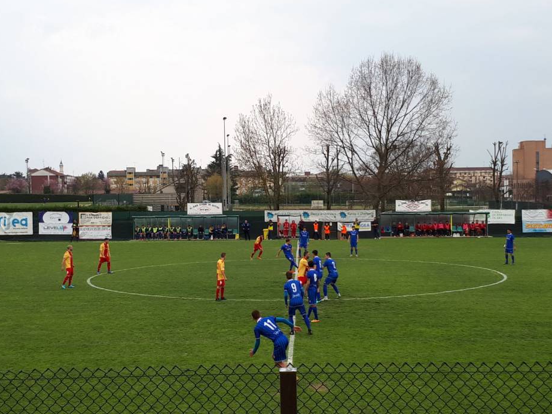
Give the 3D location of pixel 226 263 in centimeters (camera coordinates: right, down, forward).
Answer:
(-306, 350, 3426)

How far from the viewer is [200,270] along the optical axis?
3060cm

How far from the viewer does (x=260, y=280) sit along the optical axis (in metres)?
26.3

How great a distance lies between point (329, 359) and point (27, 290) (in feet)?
53.8

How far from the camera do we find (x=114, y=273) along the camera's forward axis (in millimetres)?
29640

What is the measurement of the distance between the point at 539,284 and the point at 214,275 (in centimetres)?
1517

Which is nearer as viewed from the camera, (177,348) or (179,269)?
(177,348)

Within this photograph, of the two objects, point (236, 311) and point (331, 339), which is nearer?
point (331, 339)

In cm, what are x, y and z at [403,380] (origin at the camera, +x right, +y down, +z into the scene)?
(242, 329, 1054)

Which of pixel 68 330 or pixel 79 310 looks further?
pixel 79 310

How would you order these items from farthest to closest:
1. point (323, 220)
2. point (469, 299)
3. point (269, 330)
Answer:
point (323, 220) → point (469, 299) → point (269, 330)

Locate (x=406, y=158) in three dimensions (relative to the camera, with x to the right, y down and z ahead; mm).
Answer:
(16355, -6145, 70091)

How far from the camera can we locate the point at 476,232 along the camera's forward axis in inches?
2282

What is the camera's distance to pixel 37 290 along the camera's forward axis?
23.8 metres

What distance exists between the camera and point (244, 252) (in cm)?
4258

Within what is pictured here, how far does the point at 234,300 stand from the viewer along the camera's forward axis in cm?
2076

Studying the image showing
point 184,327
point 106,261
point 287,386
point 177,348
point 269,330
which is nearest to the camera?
point 287,386

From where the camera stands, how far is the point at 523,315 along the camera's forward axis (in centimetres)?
1731

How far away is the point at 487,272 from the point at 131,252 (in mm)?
26694

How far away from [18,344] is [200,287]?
35.1ft

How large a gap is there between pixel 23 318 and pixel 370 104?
2141 inches

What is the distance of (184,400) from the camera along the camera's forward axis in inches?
388

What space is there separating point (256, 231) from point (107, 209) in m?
21.4
